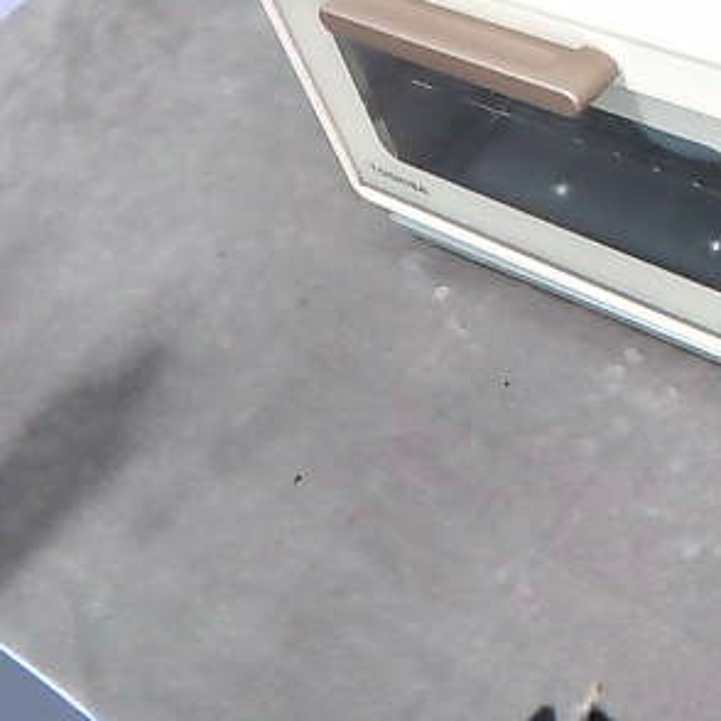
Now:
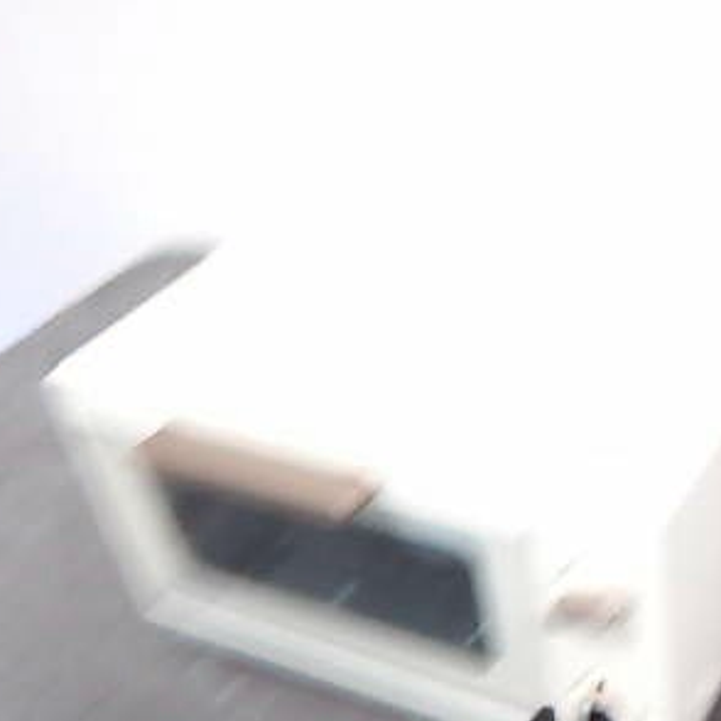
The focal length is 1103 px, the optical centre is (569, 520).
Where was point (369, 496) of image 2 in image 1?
[610, 77]
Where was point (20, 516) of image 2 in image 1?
[214, 71]
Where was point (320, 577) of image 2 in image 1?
[542, 169]
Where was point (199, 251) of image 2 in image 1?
out of view
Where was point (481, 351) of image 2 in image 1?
out of view
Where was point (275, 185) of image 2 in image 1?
out of view
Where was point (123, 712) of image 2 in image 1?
[336, 306]
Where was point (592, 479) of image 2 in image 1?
out of view
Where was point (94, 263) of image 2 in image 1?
out of view
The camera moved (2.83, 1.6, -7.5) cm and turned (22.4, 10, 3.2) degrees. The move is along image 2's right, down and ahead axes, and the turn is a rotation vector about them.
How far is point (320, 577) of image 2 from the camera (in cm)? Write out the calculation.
Same point in image 1: (542, 169)
Lens distortion: small
Corrected for the turn = (542, 169) rotated by (-22.4, -10, -3.2) degrees = (342, 617)
Shift in y = 617 - 577 = 40 px
Pixels from centre = 617 - 520 = 97 px
Depth = (focal length * move down - pixels from centre * move ahead) / shift = (1103 * 1.6 - 97 * (-7.5)) / 40 = (1764.8 - (-727.5)) / 40 = 2492.3 / 40 = 62.3 cm
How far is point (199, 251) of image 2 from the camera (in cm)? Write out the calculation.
Same point in image 1: out of view, so can't triangulate
Depth by eye ~ 110.7 cm
